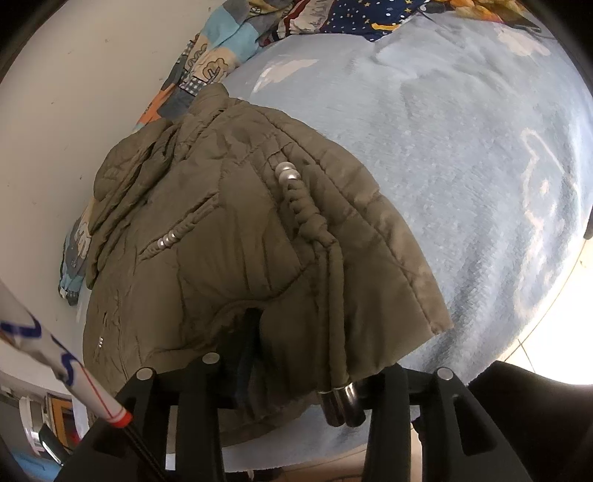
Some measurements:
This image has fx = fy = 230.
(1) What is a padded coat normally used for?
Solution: Keeping warm in cold weather
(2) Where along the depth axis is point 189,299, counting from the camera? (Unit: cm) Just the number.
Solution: 14.0
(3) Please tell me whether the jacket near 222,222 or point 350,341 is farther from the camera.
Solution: jacket near 222,222
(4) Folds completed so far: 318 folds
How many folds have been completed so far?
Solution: 318 folds have been completed so far.
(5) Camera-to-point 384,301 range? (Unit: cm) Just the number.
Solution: 7.3
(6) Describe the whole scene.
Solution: A brownish-green padded garment lies spread out on a pale blue cover, with colourful patterned fabric along the far side next to a plain light wall. Black gripper parts reach in from the bottom of the view. A strip of light tiled floor shows at the right.
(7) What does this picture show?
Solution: A close view past a black gripper of a puffy piece of clothing lying on a light blue surface.
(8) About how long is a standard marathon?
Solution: About 42 kilometres
